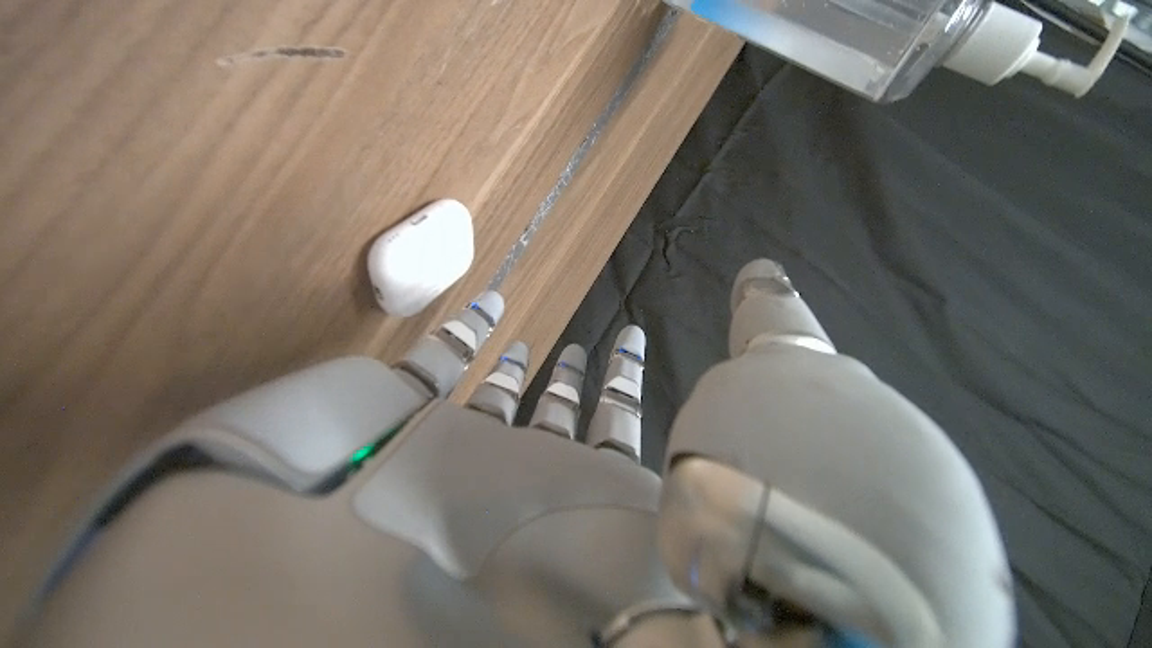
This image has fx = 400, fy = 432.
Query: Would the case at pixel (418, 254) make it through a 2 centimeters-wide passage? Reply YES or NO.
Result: NO
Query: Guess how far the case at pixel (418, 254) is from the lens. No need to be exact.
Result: approx. 8 inches
